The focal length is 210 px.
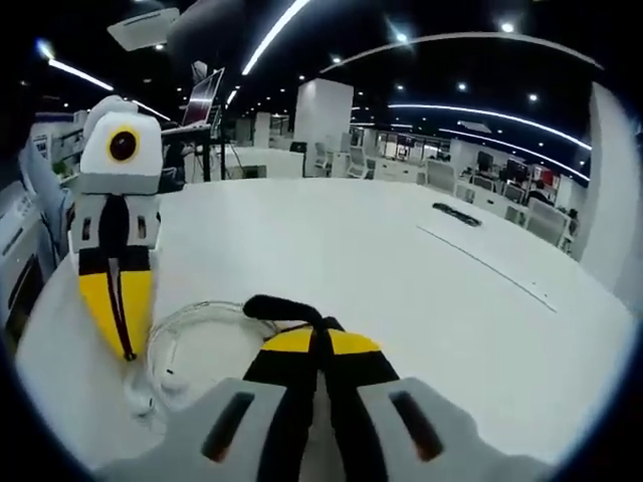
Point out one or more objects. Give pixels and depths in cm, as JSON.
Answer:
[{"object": "desktop", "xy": [402, 260], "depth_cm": 23.4}, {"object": "wired earphones", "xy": [171, 341], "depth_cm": 10.0}, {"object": "Velcro strap", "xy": [283, 308], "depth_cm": 12.7}]

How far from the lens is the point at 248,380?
6.1cm

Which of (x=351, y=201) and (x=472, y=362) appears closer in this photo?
(x=472, y=362)

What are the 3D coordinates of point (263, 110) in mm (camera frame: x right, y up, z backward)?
(-1476, 3324, -4660)

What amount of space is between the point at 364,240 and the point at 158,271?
0.24m

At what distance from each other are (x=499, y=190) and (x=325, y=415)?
4.45m

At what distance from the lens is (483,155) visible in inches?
138.66

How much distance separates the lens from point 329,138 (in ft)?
13.68

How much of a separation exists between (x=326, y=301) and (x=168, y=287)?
0.14 metres

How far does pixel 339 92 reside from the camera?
4.02 metres

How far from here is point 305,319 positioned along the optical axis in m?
0.13

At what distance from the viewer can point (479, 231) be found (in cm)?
38.8

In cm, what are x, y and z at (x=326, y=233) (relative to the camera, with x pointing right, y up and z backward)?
(0.7, 0.7, -28.1)

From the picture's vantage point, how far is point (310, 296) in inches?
6.50

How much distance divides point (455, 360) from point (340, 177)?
142.53 inches

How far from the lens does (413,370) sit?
0.343 ft

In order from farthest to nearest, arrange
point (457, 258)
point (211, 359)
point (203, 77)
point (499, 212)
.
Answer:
1. point (499, 212)
2. point (203, 77)
3. point (457, 258)
4. point (211, 359)

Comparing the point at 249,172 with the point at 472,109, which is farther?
the point at 472,109
